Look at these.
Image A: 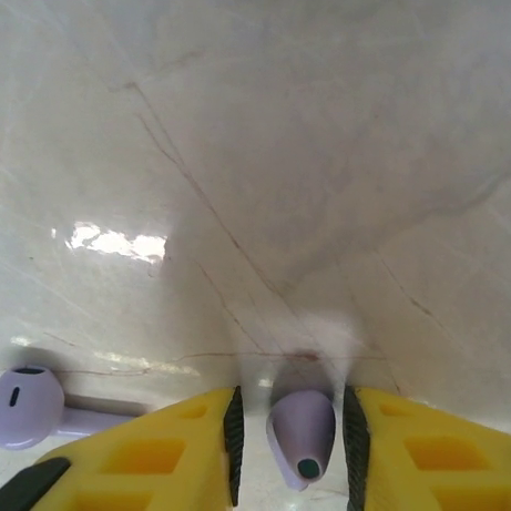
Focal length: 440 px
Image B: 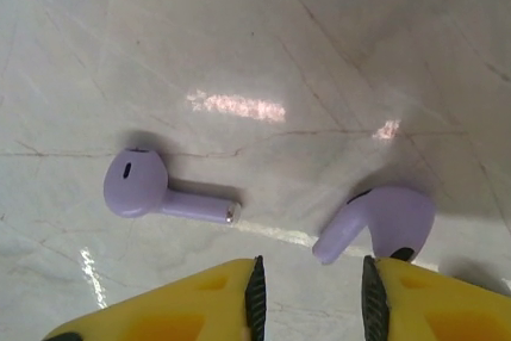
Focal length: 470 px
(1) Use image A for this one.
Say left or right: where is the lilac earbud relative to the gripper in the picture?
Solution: left
